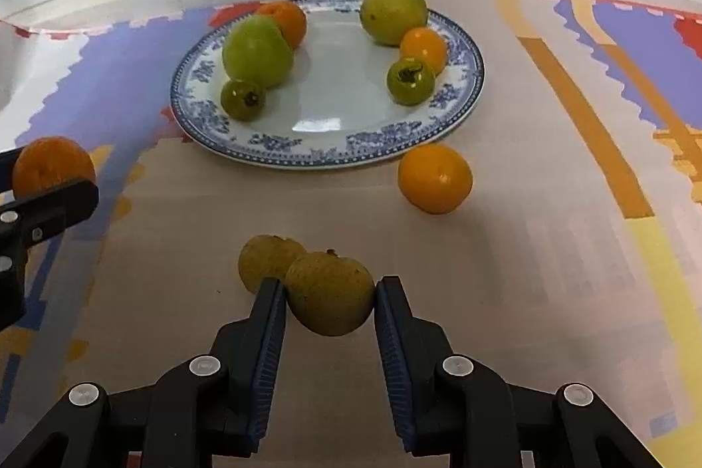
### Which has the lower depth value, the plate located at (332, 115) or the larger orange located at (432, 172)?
The larger orange is nearer.

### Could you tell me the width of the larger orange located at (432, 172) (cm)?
It measures about 3.3 centimetres.

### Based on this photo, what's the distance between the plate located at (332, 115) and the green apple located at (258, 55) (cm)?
Somewhere around 5.9 centimetres.

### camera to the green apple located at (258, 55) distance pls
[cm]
Roughly 24.2 centimetres from the viewpoint.

